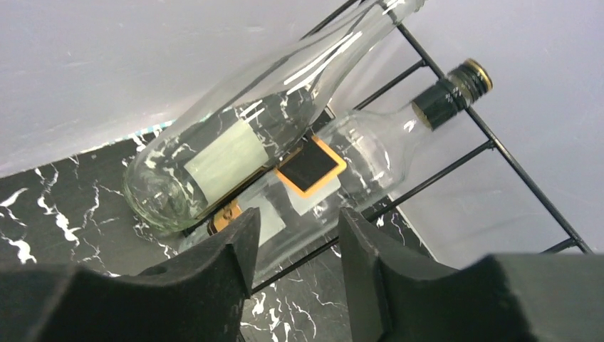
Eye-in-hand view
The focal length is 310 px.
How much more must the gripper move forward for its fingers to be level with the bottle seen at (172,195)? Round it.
~8 centimetres
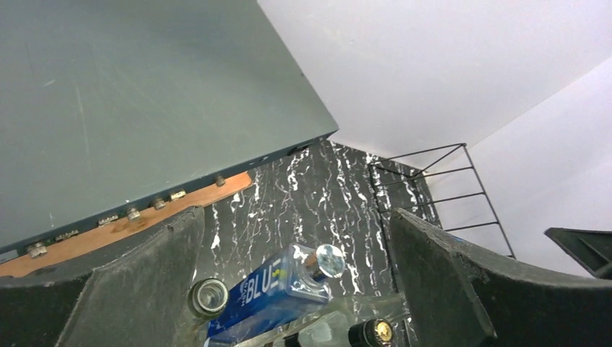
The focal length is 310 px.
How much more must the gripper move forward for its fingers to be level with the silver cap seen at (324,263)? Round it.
~5 centimetres
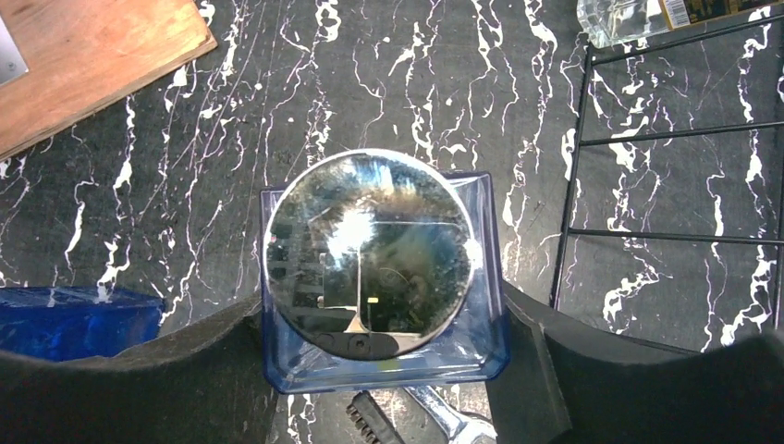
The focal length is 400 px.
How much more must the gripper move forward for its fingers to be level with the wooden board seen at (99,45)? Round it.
~31 centimetres
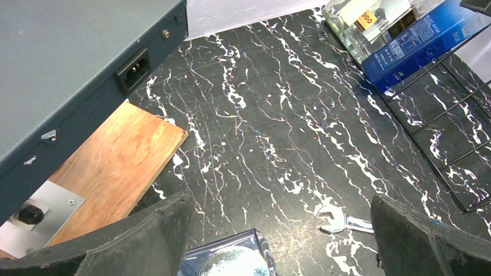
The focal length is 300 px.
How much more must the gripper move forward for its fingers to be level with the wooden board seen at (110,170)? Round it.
~20 centimetres
